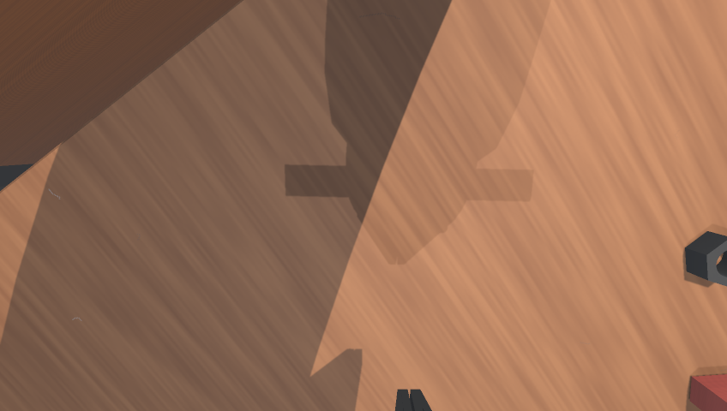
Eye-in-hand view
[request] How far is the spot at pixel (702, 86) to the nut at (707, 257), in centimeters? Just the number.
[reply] 9.2
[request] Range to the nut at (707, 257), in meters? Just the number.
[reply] 0.188
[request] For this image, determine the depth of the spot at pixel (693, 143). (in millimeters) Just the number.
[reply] 191
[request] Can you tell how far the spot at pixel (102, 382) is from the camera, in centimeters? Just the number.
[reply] 22.8
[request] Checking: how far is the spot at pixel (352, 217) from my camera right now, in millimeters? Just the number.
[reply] 204
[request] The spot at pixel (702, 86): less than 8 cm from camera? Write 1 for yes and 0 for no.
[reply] 0
